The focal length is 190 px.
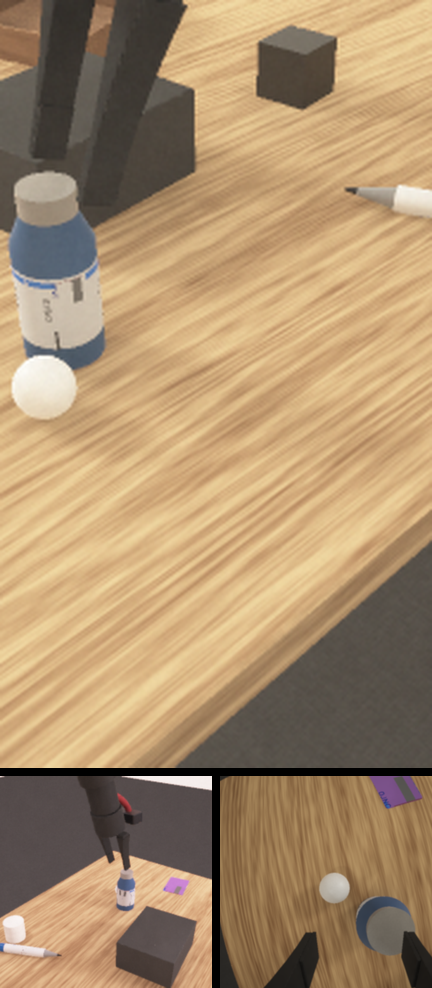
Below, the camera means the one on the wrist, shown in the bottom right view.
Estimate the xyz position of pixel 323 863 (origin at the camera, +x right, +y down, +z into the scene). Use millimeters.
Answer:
(-3, -22, 213)

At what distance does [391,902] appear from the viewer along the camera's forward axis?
0.124m

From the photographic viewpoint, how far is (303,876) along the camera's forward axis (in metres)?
0.216

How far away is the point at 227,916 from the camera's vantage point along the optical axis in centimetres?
23.0

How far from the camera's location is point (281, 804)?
0.754ft

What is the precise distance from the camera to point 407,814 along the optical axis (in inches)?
7.91

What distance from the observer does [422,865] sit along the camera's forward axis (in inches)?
7.61

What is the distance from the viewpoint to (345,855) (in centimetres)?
20.9

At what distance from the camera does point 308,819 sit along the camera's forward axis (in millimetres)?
221

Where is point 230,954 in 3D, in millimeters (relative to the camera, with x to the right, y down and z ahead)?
(-139, 99, 227)

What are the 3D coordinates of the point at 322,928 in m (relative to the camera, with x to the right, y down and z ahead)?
(-0.004, 0.053, 0.207)

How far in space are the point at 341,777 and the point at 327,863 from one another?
0.387 ft

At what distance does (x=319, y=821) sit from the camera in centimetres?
21.8
